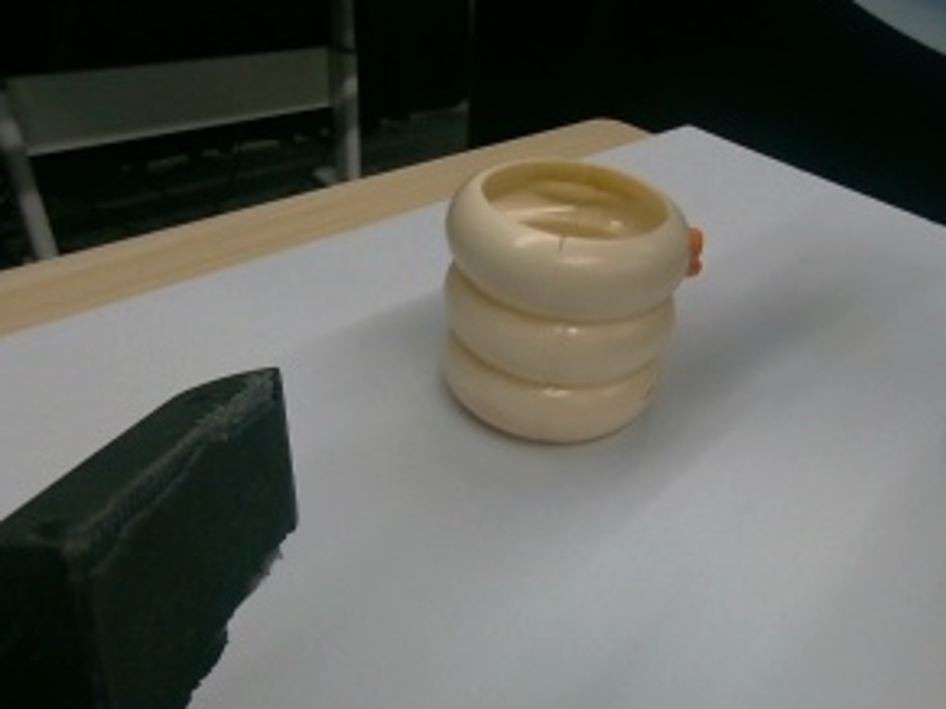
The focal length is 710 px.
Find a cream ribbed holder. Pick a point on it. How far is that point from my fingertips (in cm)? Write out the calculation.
Where the fingertips would meet: pixel (632, 395), depth ≈ 11.4 cm
Cream ribbed holder: pixel (573, 242), depth ≈ 26.2 cm
Ahead = object depth - fingertip depth = 26.2 - 11.4 = 14.8 cm
Right of the fingertips ≈ -0.9 cm
Down from the fingertips ≈ -4.7 cm
Straight-line distance = √(ahead² + right² + down²) = √(14.8² + (-0.9)² + (-4.7)²) = 15.6 cm
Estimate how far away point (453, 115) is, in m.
2.538
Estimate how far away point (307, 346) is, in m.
0.346
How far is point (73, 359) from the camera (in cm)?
31.4
